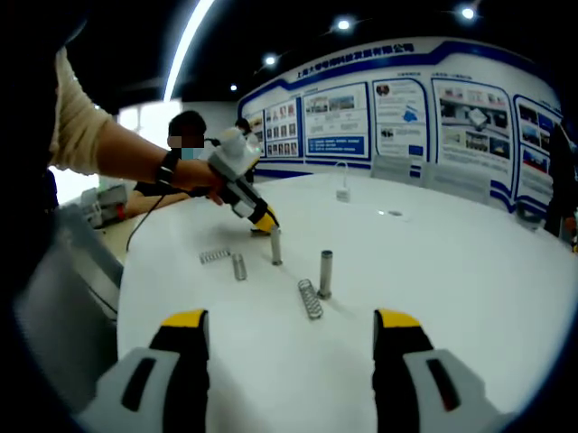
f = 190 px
<question>Could you estimate how far the point at (322,142) is from the camera? A rough figure will do. Answer in a sentence.</question>
<answer>Relative to the camera, the point at (322,142) sits at a depth of 262 centimeters.</answer>
<question>Of the two, the point at (356,97) and the point at (292,221), which one is farther back? Answer in a sentence.</question>
<answer>Between the point at (292,221) and the point at (356,97), the one that lies farther from the camera is the point at (356,97).</answer>
<question>What is the distance between the camera and the point at (422,108)? A rough figure will do. Answer in a sentence.</question>
<answer>The scene depth at the point at (422,108) is 138 centimeters.</answer>
<question>Depth-wise, which is further back, the point at (381,318) or the point at (420,359)? Answer in a sentence.</question>
<answer>Depth comparison of the point at (381,318) and the point at (420,359): the farther is the point at (381,318).</answer>
